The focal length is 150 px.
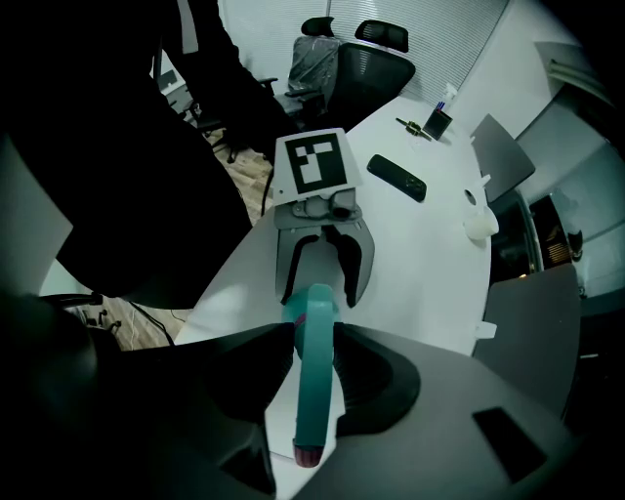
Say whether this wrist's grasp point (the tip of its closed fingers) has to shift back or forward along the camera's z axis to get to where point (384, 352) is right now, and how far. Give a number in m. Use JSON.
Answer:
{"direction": "back", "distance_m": 0.055}

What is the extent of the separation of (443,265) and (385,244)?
159mm

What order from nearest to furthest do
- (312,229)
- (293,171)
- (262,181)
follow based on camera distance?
(293,171) < (312,229) < (262,181)

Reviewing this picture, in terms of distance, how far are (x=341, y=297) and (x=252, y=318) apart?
154 mm

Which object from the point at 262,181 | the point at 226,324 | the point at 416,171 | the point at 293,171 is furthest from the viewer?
the point at 262,181

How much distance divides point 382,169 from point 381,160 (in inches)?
1.37

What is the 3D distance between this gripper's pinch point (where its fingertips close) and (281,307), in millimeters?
139

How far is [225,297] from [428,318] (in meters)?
0.385

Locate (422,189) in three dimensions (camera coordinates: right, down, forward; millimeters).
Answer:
(284, -158, 318)

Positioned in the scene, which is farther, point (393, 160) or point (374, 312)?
point (393, 160)

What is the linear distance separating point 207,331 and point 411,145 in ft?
2.511

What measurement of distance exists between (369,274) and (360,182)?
0.110 metres

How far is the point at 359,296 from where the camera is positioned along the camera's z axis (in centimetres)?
17.6

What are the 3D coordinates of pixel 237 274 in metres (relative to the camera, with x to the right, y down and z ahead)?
(-0.133, 0.043, 0.241)

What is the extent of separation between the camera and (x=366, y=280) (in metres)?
0.175

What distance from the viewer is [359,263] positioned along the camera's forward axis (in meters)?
0.174

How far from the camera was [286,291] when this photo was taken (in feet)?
0.565

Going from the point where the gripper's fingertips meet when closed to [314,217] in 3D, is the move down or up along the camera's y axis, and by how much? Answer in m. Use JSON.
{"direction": "up", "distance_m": 0.089}

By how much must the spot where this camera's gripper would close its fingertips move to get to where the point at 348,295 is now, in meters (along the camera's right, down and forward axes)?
(0.051, 0.004, 0.075)

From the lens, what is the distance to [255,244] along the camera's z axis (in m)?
0.259

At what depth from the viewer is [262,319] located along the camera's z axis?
0.223 m

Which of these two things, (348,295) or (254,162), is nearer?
(348,295)

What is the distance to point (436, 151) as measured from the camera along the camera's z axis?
0.413 metres

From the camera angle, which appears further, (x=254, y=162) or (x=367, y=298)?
(x=254, y=162)

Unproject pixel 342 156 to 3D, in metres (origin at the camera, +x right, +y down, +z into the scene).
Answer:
(0.027, -0.089, 0.125)

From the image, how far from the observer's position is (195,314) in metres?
0.214

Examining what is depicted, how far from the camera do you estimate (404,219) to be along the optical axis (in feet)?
0.979
